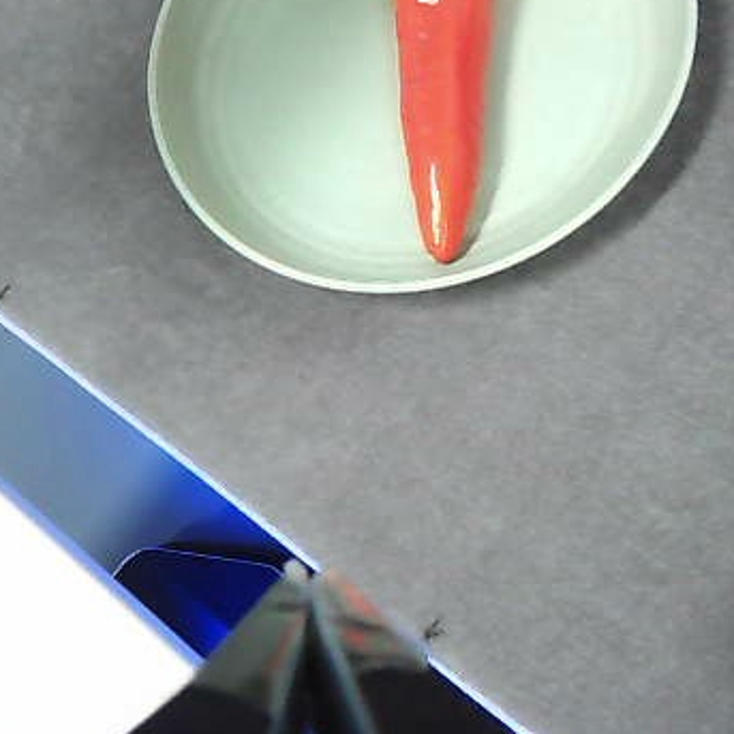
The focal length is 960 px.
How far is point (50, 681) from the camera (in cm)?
34.8
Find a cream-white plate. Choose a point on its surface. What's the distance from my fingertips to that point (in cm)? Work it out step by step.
Where the fingertips would meet: pixel (311, 596), depth ~ 13.4 cm
Cream-white plate: pixel (274, 90), depth ~ 38.9 cm
Forward = object depth - fingertip depth = 38.9 - 13.4 = 25.5 cm
Right of the fingertips ~ -1.5 cm
Down from the fingertips ~ -15.4 cm
Total distance = sqrt(forward**2 + right**2 + down**2) = sqrt(25.5**2 + (-1.5)**2 + (-15.4)**2) = 29.8 cm
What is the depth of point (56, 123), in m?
0.412
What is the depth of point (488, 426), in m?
0.333
